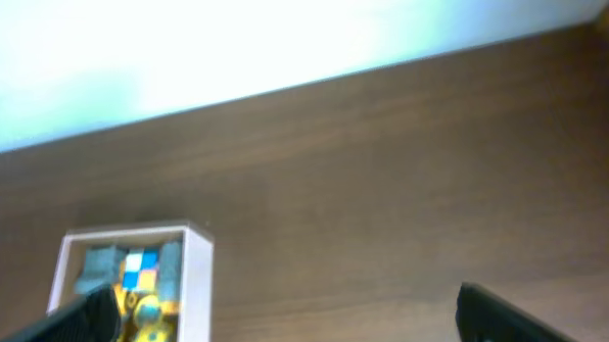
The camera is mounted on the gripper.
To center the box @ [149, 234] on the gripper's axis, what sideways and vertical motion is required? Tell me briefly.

Shift 184 millimeters to the left and 188 millimeters down.

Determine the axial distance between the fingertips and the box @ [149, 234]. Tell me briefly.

Close to 319 millimeters.

